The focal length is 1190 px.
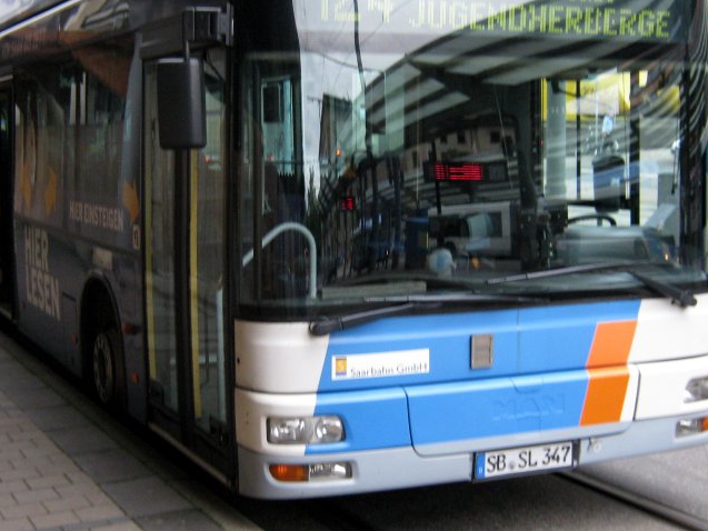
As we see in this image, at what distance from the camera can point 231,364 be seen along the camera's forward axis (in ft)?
17.8

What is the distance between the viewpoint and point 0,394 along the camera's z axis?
339 inches

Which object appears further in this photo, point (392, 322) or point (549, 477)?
point (549, 477)

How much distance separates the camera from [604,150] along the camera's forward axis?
568 cm

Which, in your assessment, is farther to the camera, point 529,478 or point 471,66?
point 529,478

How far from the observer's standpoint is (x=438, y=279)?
5361mm

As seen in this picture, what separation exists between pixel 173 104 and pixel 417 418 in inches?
68.8

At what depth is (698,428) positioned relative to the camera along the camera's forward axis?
19.7ft

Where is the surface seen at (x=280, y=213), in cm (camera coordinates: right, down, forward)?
(-32, -22, 517)

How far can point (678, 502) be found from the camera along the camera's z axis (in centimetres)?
633

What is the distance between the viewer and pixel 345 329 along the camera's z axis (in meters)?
5.20

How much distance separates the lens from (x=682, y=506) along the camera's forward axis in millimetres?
6271

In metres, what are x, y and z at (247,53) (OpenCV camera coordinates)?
(-0.46, -0.92, 5.15)

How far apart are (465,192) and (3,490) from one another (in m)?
2.89

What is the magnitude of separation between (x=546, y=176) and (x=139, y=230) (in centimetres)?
242

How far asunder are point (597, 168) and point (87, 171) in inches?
143

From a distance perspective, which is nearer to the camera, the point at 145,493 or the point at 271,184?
the point at 271,184

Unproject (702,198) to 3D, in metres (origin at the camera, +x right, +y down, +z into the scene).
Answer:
(1.71, -0.33, 5.92)

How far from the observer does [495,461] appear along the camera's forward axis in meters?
5.52

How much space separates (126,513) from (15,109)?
17.2 feet

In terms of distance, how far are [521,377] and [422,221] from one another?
2.91ft
